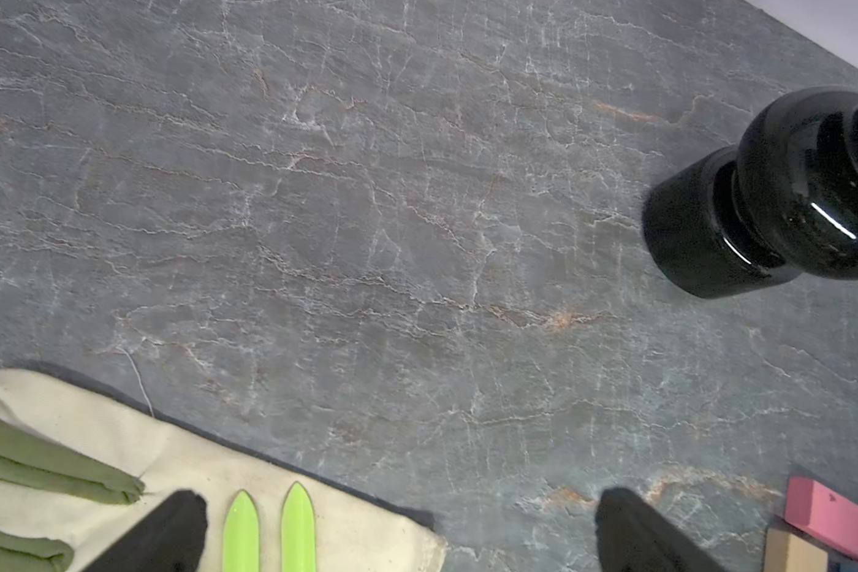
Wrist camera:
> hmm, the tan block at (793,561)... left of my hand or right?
right
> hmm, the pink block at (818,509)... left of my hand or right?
right
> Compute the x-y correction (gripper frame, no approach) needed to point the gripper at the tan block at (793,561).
0.239 metres to the right; 0.165 metres down
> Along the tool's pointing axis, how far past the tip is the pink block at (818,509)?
about 0.107 metres
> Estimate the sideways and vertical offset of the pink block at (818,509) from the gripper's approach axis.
0.267 metres to the right; 0.150 metres down
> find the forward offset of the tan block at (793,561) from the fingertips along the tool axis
about 0.086 metres
